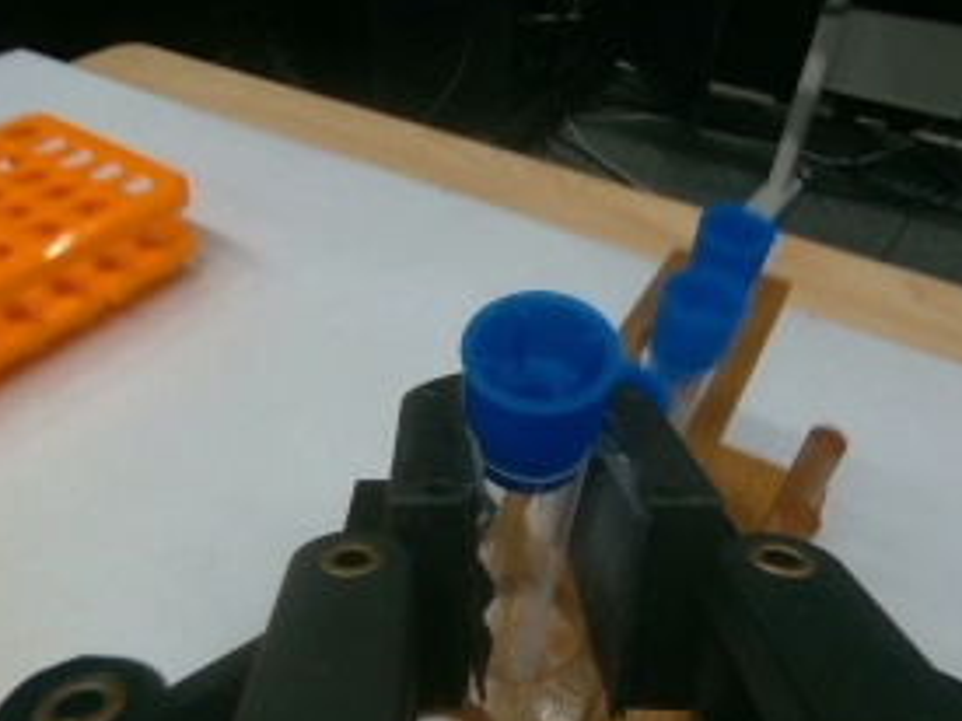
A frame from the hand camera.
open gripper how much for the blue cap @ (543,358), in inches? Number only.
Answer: 0.5
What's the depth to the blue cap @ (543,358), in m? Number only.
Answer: 0.072
